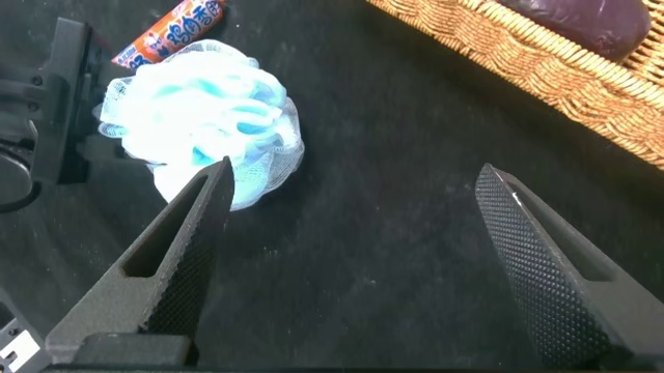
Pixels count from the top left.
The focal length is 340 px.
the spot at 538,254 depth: 86 mm
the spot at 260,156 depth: 220 mm
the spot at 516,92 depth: 237 mm
